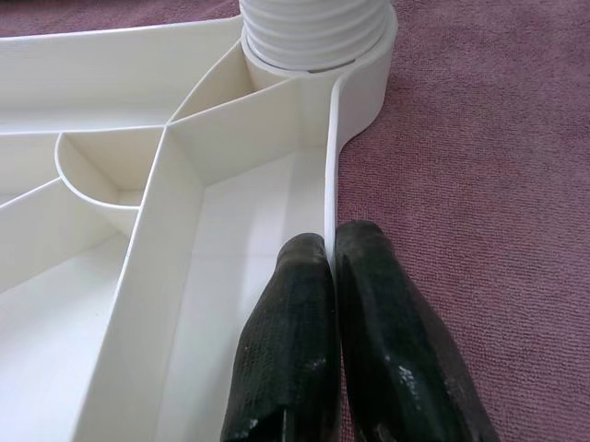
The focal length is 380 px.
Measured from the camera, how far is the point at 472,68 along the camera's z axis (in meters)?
0.161

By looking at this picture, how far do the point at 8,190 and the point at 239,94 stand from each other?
0.395 ft

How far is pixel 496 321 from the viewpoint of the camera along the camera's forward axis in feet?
0.359

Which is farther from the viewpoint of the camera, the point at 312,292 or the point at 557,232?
the point at 557,232

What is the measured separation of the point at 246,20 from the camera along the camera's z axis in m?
0.134

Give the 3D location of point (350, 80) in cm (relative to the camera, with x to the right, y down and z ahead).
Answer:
(1.9, -5.2, 13.8)

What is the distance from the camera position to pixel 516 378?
10.2cm

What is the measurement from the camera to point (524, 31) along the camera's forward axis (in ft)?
0.547

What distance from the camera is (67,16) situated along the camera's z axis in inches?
10.37

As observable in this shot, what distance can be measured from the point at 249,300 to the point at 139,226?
1.77 inches

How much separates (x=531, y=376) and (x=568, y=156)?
0.259 ft

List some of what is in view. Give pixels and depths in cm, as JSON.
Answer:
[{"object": "socket", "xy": [317, 36], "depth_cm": 12.7}]

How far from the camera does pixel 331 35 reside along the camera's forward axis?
127 mm

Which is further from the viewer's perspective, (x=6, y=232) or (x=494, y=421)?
(x=6, y=232)

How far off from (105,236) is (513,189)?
15.9cm

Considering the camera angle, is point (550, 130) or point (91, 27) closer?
point (550, 130)

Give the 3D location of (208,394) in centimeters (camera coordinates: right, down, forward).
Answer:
(-2.9, 5.6, 12.0)

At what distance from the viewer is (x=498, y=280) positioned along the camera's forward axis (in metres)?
0.115
